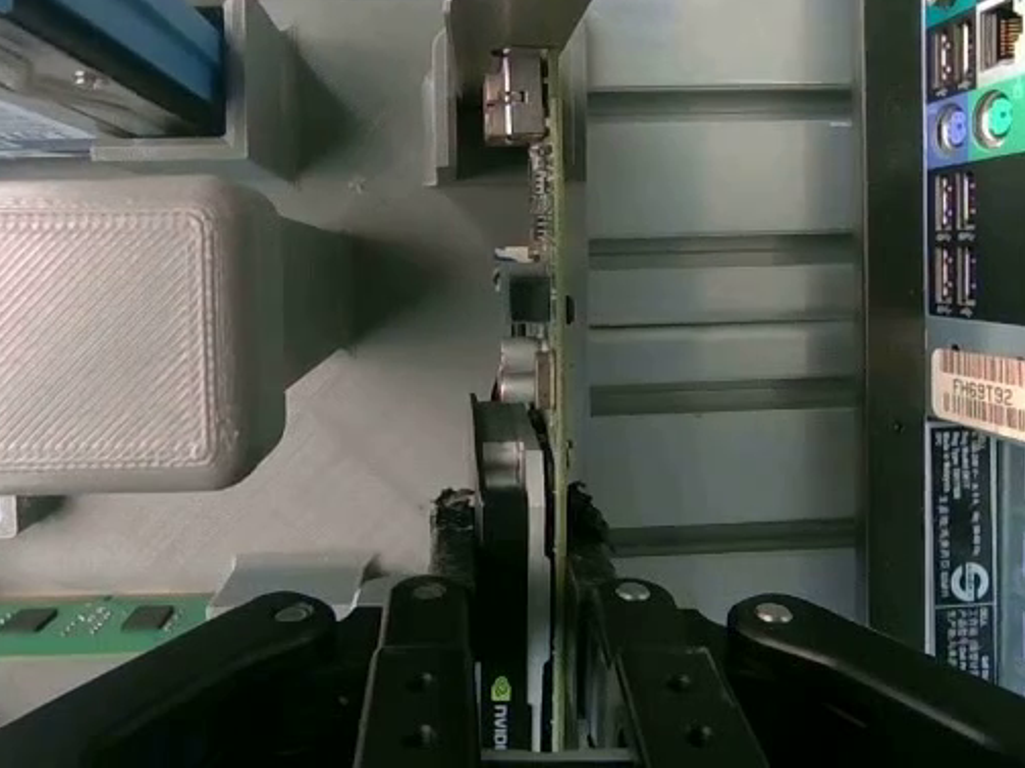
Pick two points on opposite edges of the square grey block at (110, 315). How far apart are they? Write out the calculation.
Actual size ≈ 2.8 cm
Edge pixels: (107, 179), (114, 492)
Size in the image = √((114 − 107)² + (492 − 179)²) = 313 px
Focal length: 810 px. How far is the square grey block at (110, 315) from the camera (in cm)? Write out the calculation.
Depth = focal length × actual size ÷ size in the image = 810 × 2.8 ÷ 313 = 7.2 cm
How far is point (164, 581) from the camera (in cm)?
20.8
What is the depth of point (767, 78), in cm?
21.6
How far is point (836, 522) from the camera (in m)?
0.218
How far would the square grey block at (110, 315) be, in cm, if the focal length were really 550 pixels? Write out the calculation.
Depth = focal length × actual size ÷ size in the image = 550 × 2.8 ÷ 313 = 4.9 cm
